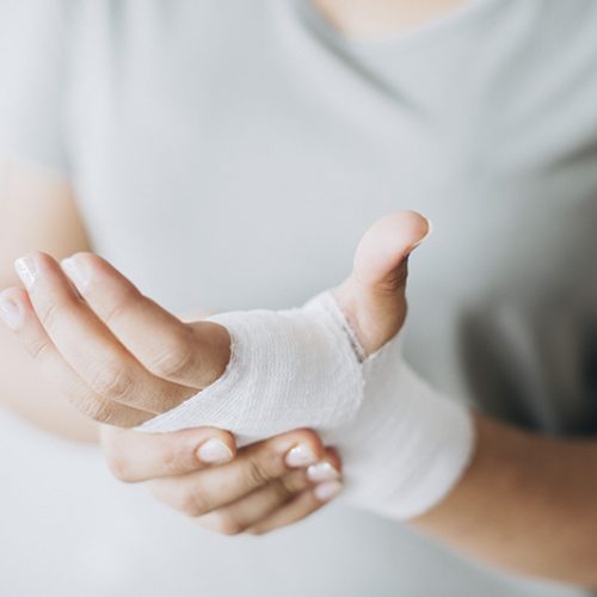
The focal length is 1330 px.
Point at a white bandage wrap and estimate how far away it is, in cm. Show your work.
Position in the image: (337, 405)
Endpoints: (210, 319), (466, 465)
Apparent span = √((466 - 210)² + (465 - 319)²) = 295 px
Physical span ≈ 10.5 cm
Distance = focal length × physical span / apparent span = 1330 × 10.5 / 295 = 47.3 cm
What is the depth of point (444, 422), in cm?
54.7
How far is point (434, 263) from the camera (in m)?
0.570
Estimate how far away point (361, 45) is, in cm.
60.4
